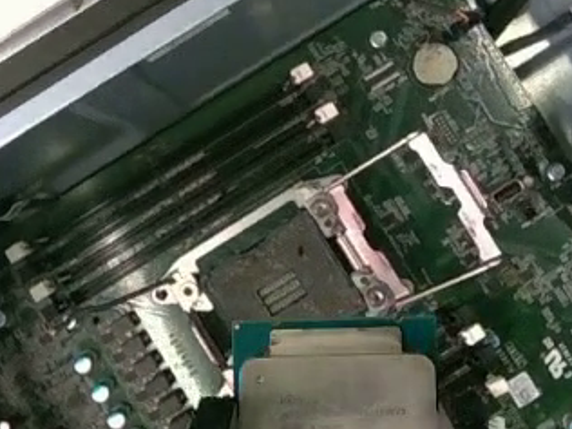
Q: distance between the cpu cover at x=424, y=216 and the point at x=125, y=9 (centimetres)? 18.8 cm.
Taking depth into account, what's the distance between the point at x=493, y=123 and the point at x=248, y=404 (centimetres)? 21.2 cm.
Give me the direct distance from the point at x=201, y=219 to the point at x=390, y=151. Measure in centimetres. 9.1 cm.
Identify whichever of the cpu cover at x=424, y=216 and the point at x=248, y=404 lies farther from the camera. The cpu cover at x=424, y=216.
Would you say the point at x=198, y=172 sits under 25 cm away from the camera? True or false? False.
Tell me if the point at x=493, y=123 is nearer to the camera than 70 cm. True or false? True.
